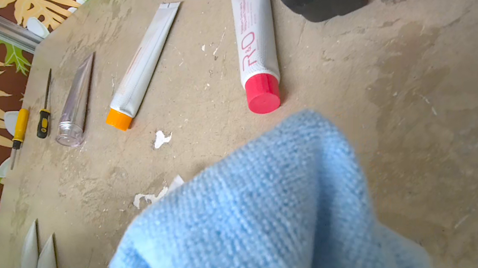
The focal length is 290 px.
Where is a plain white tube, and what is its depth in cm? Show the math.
Pixel: (130, 93)
Endpoints: (115, 126), (170, 3)
Span in pixels = sqrt((170 - 115)^2 + (126 - 3)^2) = 135 px
Actual span: about 17.1 cm
Depth = focal length * actual span / span in pixels = 290 * 17.1 / 135 = 36.7 cm
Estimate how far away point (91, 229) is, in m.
0.39
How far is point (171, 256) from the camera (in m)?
0.07
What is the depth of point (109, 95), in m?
0.44
